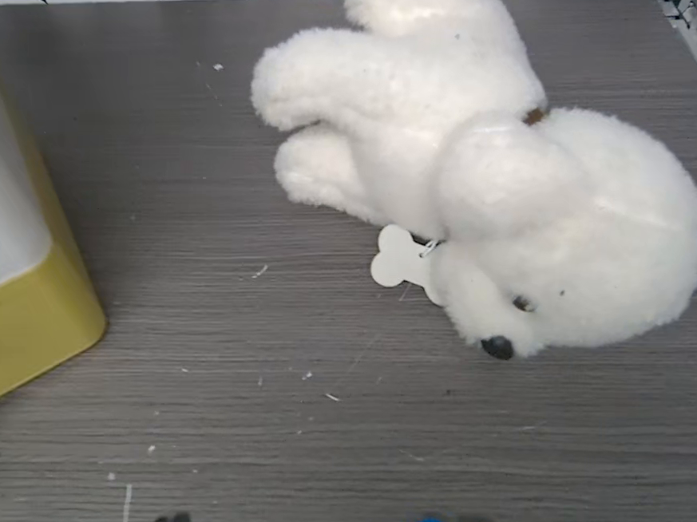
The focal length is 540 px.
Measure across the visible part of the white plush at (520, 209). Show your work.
Real size ≈ 19.8 cm
Endpoints: (318, 28), (650, 327)
Apparent size = √((650 - 318)² + (327 - 28)²) = 447 px
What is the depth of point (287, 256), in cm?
33.2
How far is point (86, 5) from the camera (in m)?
0.539
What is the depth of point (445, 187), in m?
0.252
